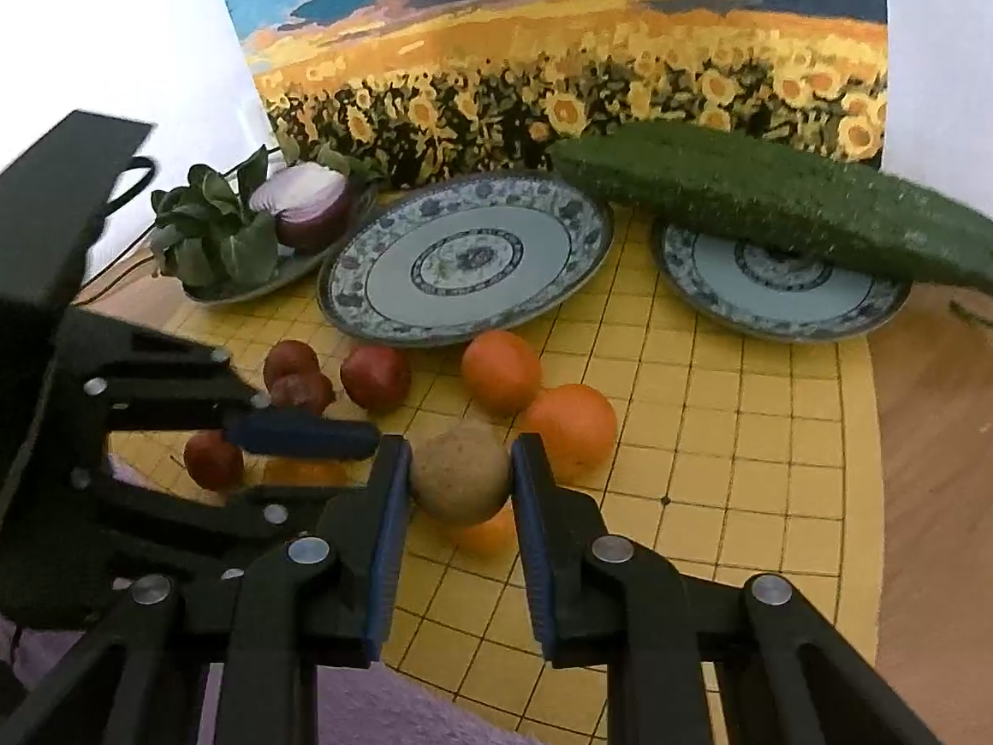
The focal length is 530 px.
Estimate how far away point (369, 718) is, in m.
0.132
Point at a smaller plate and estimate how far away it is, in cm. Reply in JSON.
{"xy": [770, 294], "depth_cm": 22.7}
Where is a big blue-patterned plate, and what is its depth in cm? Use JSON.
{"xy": [460, 259], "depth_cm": 31.2}
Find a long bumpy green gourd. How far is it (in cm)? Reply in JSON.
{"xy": [731, 186], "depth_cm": 22.4}
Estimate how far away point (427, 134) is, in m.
0.387
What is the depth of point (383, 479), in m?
0.100
